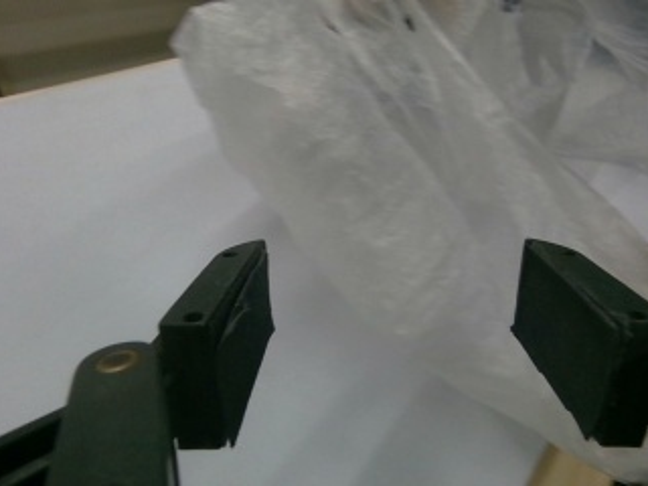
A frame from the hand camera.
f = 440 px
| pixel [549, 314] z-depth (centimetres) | 8.5 |
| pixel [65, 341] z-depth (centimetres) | 21.4 |
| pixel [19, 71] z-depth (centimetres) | 138.2 |
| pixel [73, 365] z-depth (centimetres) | 20.4 |
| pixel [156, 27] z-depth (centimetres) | 164.1 |
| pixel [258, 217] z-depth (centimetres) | 28.8 |
